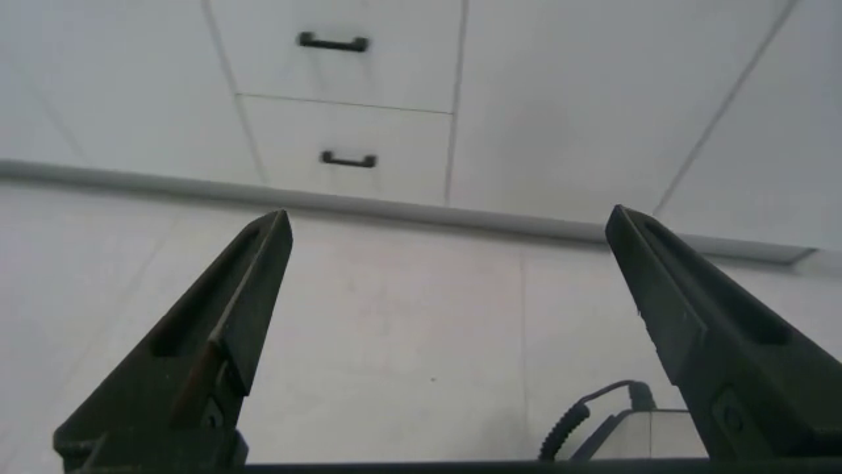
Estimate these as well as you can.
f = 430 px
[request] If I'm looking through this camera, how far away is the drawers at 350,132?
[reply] Approximately 0.754 metres.
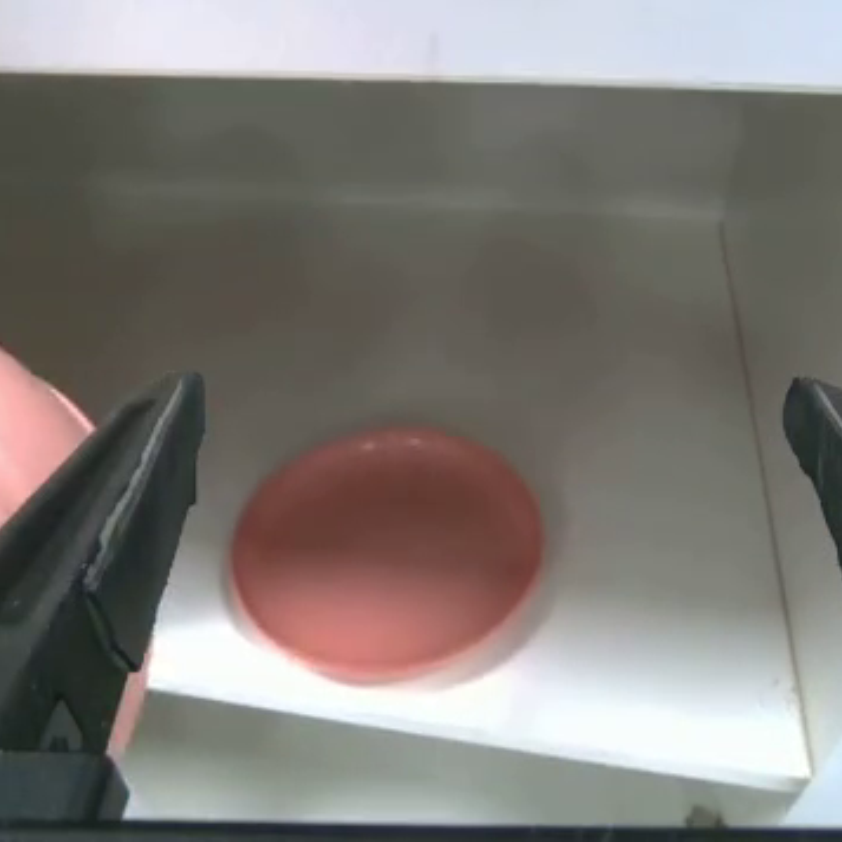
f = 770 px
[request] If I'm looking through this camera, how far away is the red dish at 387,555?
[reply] Approximately 0.428 metres.
